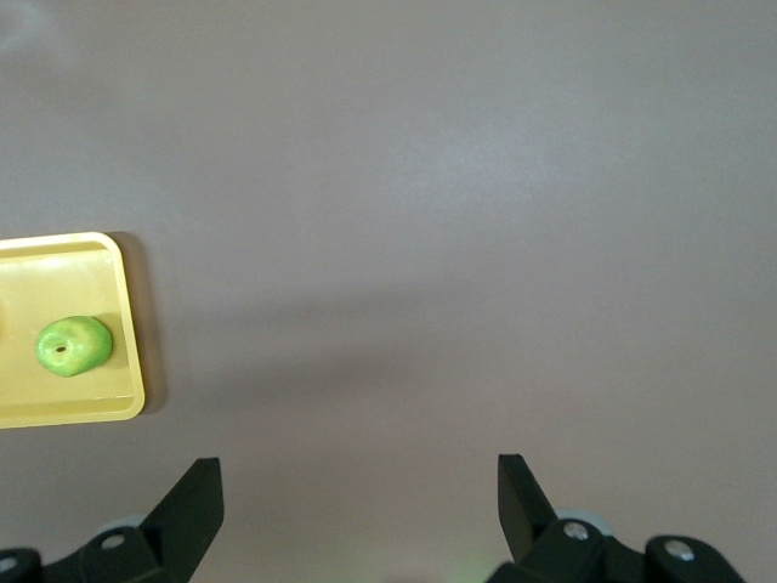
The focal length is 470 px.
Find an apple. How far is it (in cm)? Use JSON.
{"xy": [74, 345], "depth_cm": 60.0}
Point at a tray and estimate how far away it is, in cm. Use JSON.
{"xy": [74, 262], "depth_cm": 65.0}
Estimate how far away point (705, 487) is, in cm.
65.6
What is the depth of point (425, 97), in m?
0.597
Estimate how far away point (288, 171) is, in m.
0.620
